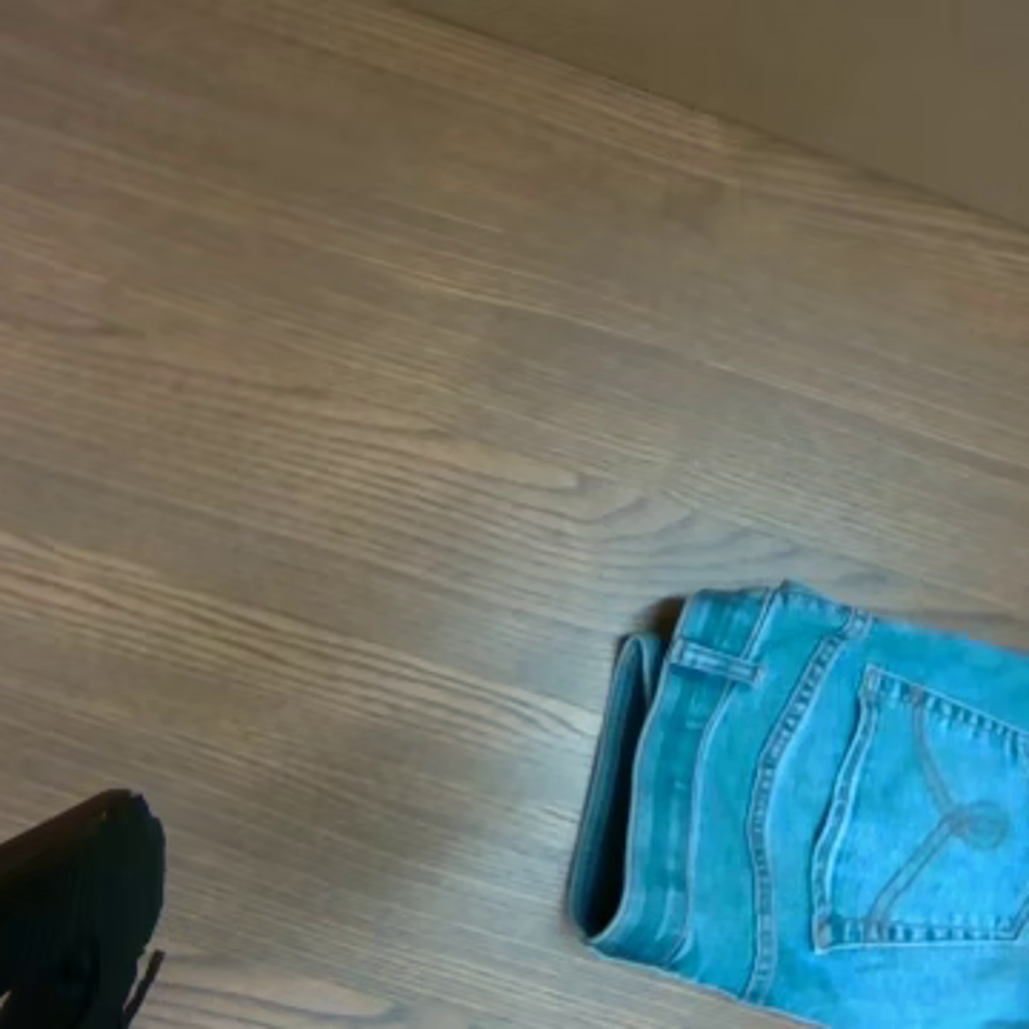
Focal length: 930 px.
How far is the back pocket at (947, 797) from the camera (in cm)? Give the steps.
Physical size: about 12.7 cm
Endpoints: (906, 943), (973, 710)
Apparent size = sqrt((973 - 906)^2 + (943 - 710)^2) = 242 px
Depth = focal length * physical size / apparent size = 930 * 12.7 / 242 = 48.8 cm
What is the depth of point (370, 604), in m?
0.491
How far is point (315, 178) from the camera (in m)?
0.541
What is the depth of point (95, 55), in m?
0.537
